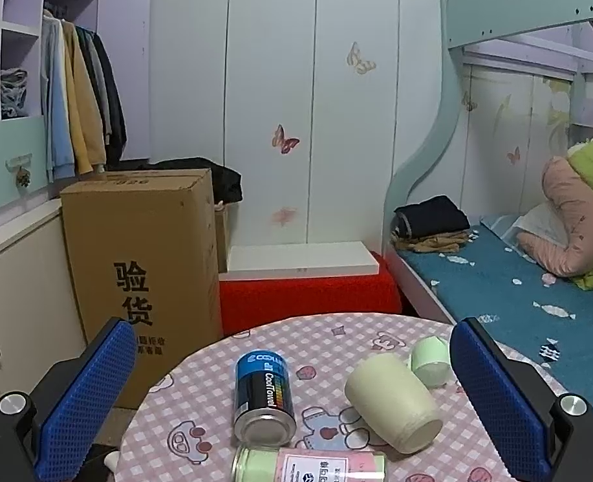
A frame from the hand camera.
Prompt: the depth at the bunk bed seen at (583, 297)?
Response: About 1204 millimetres

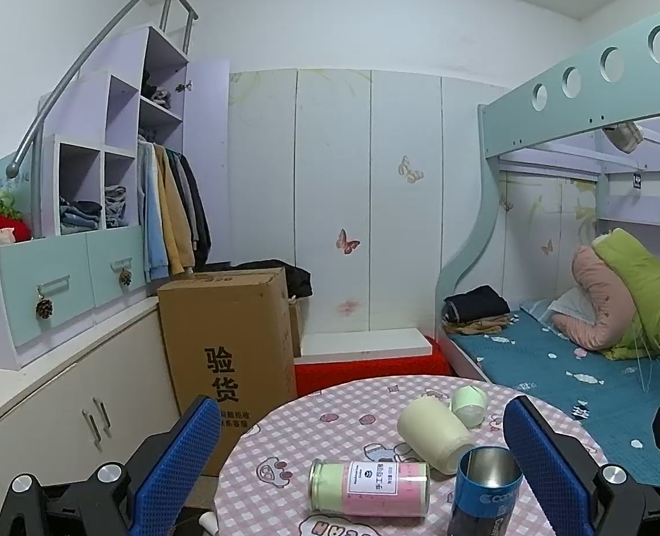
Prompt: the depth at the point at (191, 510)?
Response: About 1075 millimetres

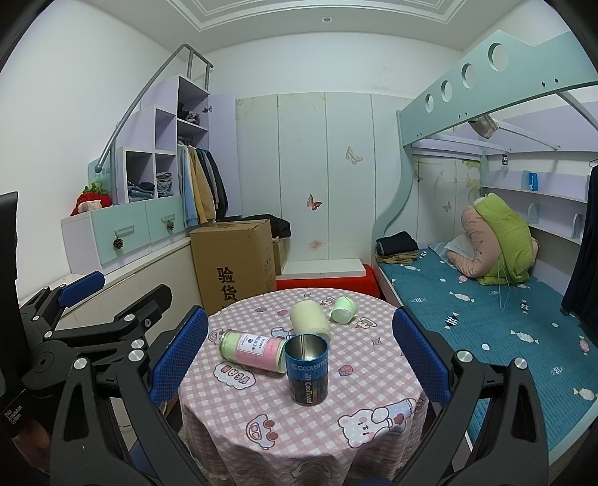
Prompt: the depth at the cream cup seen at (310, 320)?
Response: About 460 millimetres

